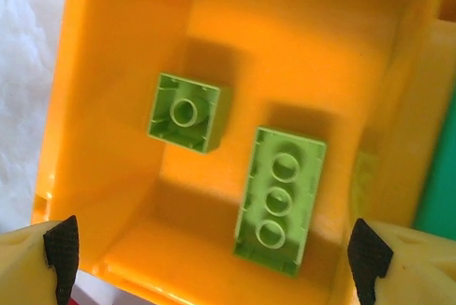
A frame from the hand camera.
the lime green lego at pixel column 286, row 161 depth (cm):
17
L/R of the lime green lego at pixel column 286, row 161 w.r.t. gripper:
right
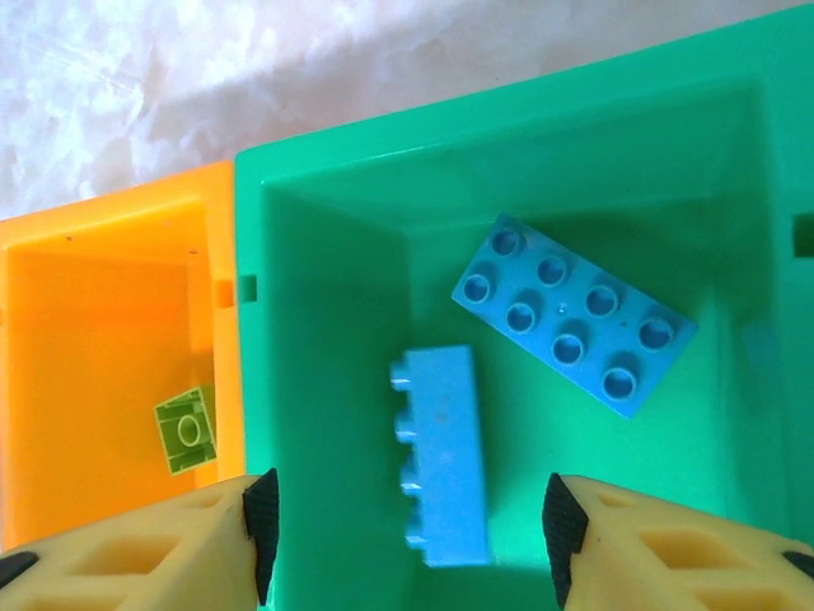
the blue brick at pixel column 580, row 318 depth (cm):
14
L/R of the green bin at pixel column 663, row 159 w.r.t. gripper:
right
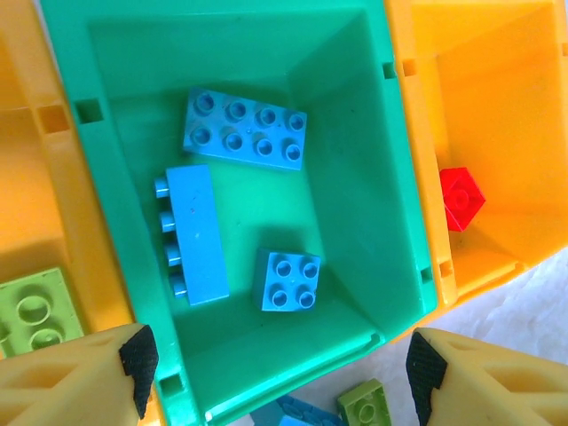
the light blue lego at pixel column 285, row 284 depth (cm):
19
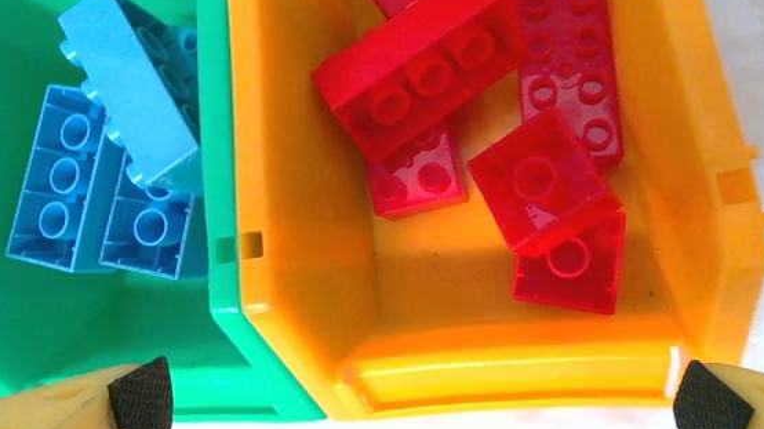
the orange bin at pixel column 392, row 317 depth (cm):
21
